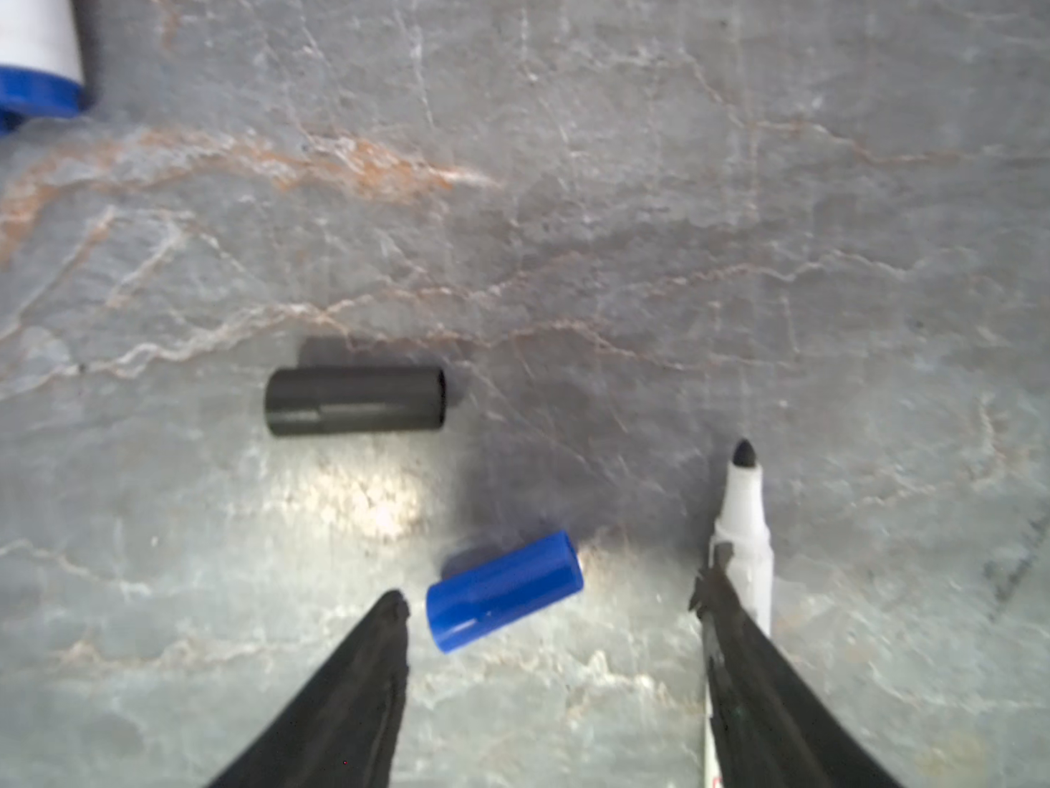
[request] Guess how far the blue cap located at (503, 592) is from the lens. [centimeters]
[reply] 10.7 centimeters
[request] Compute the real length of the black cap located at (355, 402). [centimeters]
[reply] 3.5 centimeters
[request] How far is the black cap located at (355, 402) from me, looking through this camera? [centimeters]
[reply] 9.7 centimeters
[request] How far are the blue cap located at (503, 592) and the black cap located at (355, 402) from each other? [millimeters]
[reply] 51 millimeters
